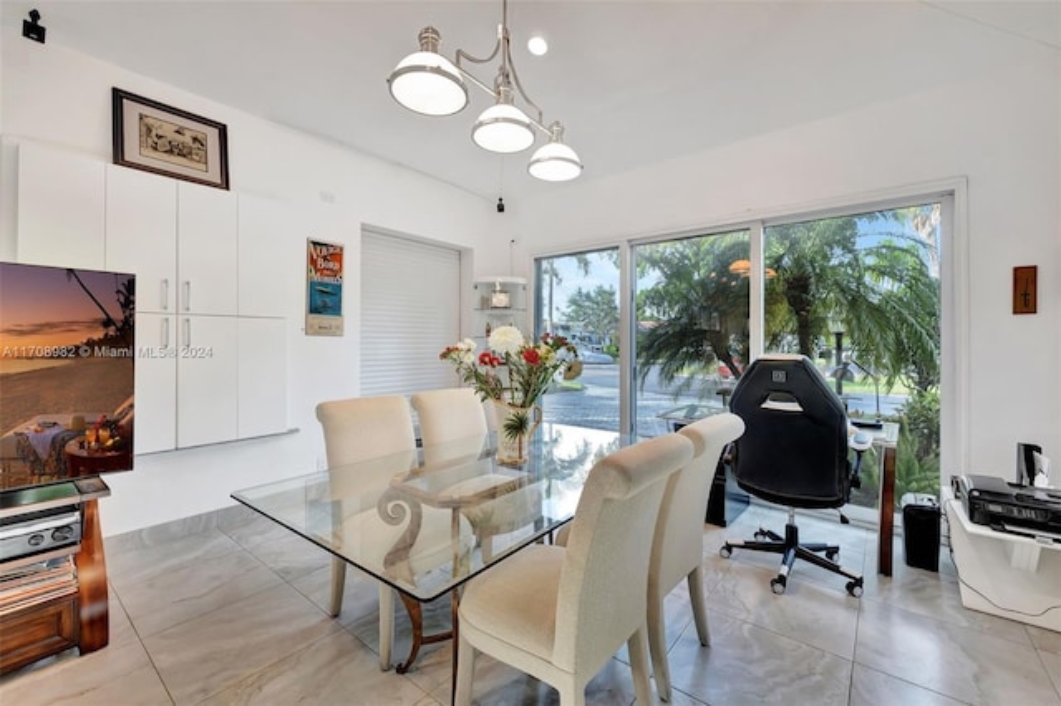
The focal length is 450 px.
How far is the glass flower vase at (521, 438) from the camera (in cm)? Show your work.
Edge pixels: (517, 406), (517, 465)
True size ≈ 29.2 cm
Size in pixels = 465 − 406 = 59 px
Distance from the camera = focal length × true size / size in pixels = 450 × 29.2 / 59 = 222.7 cm
